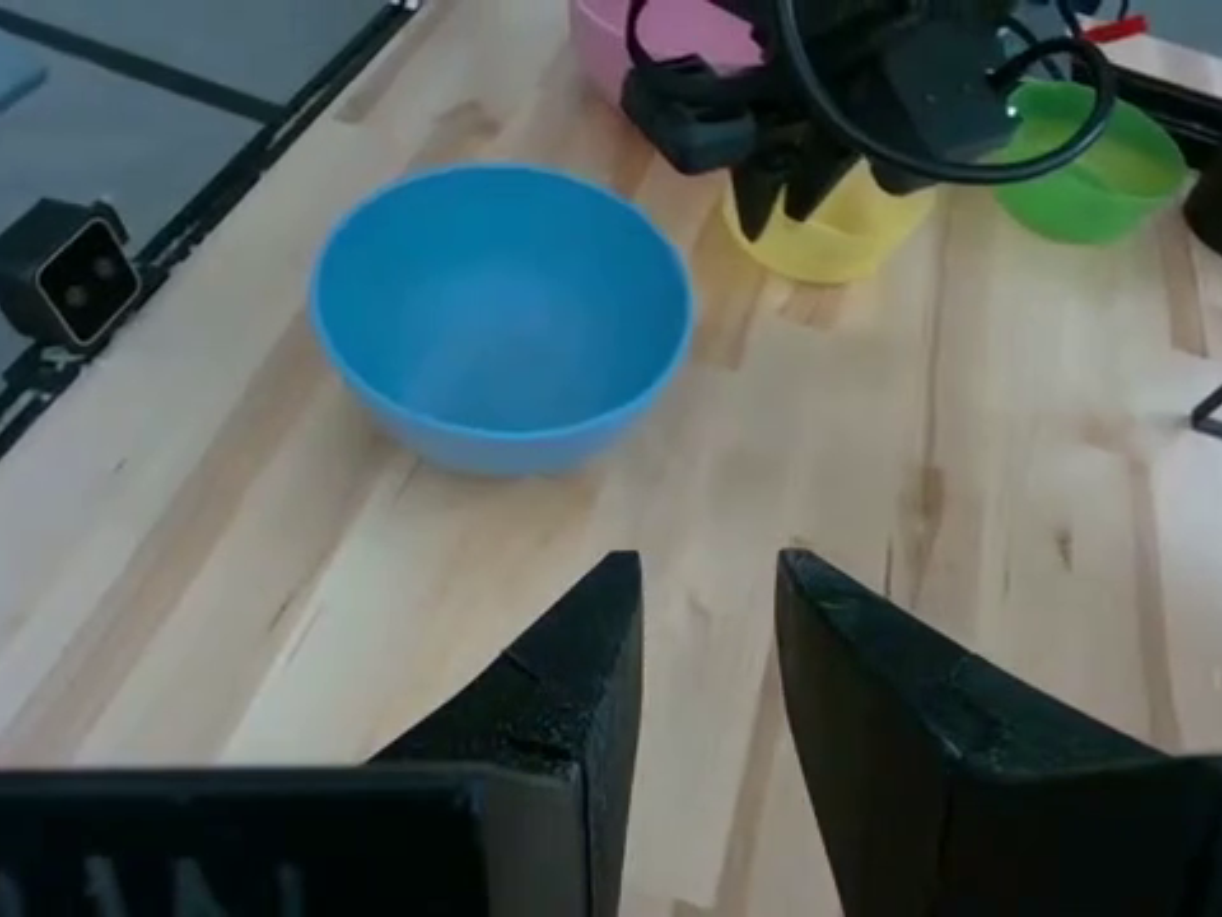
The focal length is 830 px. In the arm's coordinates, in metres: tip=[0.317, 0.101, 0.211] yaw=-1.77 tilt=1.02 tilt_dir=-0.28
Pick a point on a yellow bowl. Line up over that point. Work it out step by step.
Yellow bowl: pixel (831, 250)
Where the gripper would land: (598, 905)
Error right in the image ~ 0.110 m
Error up in the image ~ 0.310 m
Image right, in the arm's axes = (cos(yaw), sin(yaw)) = (cos(-1.77), sin(-1.77)) = (-0.198, -0.980)
Image up, in the arm's axes = (-sin(yaw), cos(yaw)) = (0.980, -0.198)
Move = error right * image right + error up * image up = 0.110 * (-0.198, -0.980) + 0.310 * (0.980, -0.198) = (0.282, -0.169) m
Goal = tip + move = (0.317, 0.101) + (0.282, -0.169) = (0.599, -0.068) m
Length of the move = sqrt(0.282**2 + (-0.169)**2) = 0.329 m
Lined up before the move (within 0.02 m)? 0.329 >= 0.02, so no
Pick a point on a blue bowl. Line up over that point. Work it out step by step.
Blue bowl: pixel (502, 289)
Where the gripper would land: (598, 905)
Error right in the image ~ -0.058 m
Error up in the image ~ 0.257 m
Image right, in the arm's axes = (cos(yaw), sin(yaw)) = (cos(-1.77), sin(-1.77)) = (-0.198, -0.980)
Image up, in the arm's axes = (-sin(yaw), cos(yaw)) = (0.980, -0.198)
Move = error right * image right + error up * image up = -0.058 * (-0.198, -0.980) + 0.257 * (0.980, -0.198) = (0.263, 0.006) m
Goal = tip + move = (0.317, 0.101) + (0.263, 0.006) = (0.580, 0.107) m
Length of the move = sqrt(0.263**2 + 0.006**2) = 0.263 m
Lined up before the move (within 0.02 m)? 0.263 >= 0.02, so no
